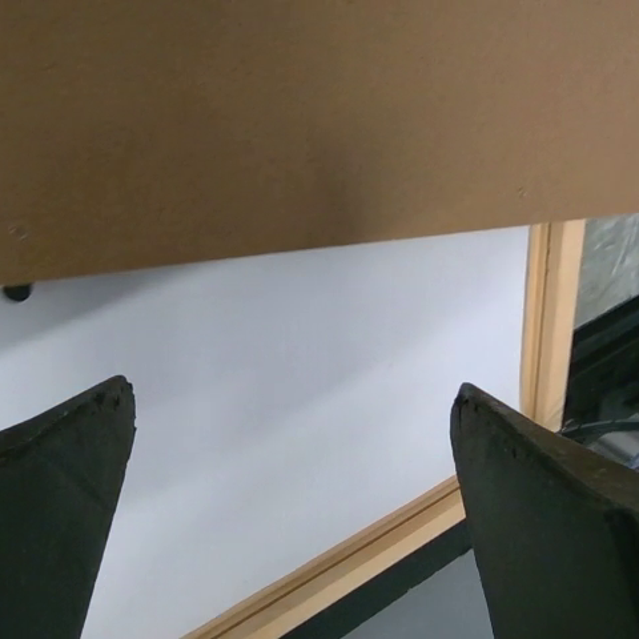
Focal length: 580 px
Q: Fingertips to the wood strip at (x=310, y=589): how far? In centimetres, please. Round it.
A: 17 cm
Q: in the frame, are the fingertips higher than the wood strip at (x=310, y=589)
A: yes
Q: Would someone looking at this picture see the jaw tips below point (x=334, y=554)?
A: no
